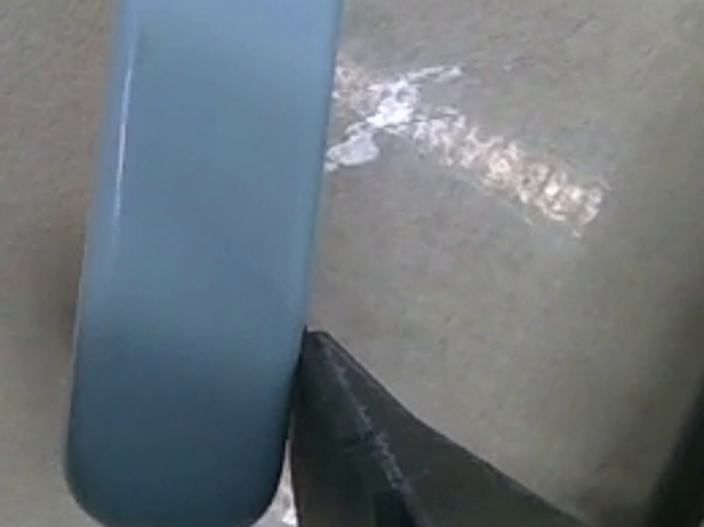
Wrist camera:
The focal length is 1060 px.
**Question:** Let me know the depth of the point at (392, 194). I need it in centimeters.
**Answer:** 17.7 cm.

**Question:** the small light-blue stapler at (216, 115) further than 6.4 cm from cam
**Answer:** Yep.

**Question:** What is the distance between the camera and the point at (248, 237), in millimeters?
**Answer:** 123 mm.

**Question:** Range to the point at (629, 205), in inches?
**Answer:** 7.3 in.

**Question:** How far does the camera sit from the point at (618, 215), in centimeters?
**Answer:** 18.5 cm.

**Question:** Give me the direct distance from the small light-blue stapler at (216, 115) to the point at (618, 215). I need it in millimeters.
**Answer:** 88 mm.

